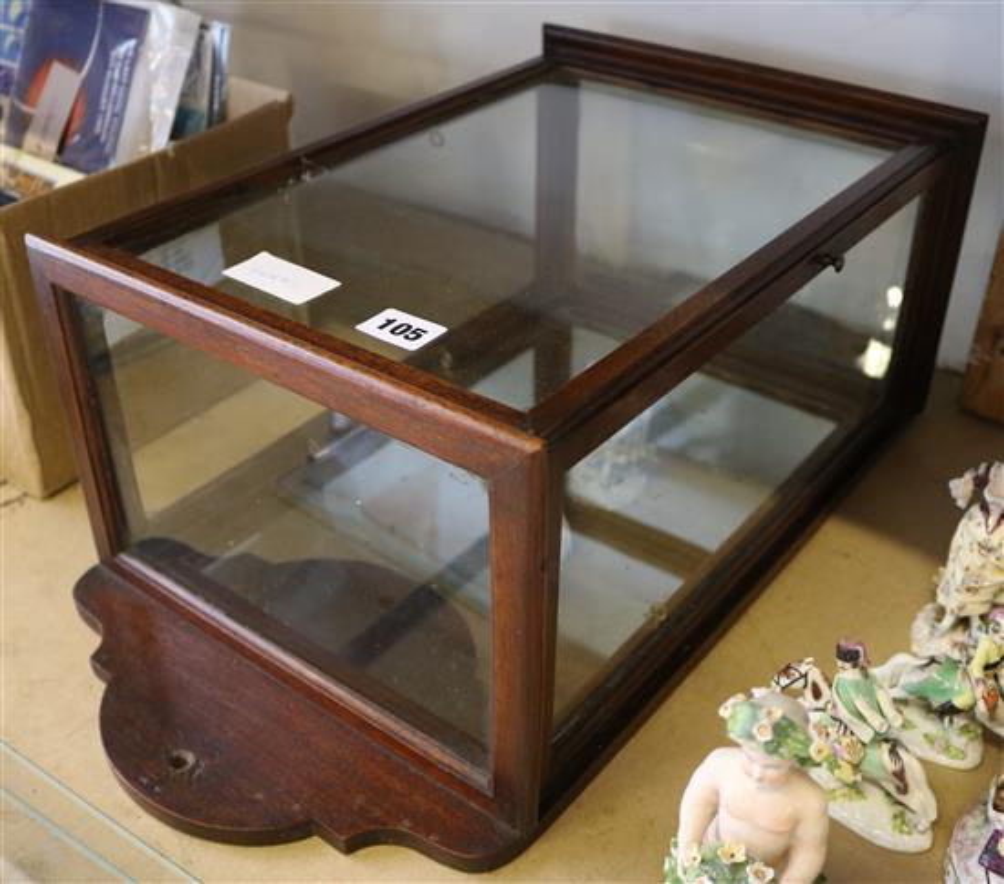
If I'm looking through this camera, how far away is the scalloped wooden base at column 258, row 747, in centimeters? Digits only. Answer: 95.0
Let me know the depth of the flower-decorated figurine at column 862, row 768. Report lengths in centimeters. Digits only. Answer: 91.5
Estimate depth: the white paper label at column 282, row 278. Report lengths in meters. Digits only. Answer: 0.933
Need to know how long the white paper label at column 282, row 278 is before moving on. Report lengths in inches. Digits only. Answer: 2.1
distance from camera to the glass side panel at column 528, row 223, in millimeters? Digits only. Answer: 1109
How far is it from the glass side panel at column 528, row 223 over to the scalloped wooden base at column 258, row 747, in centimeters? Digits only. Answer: 34.2
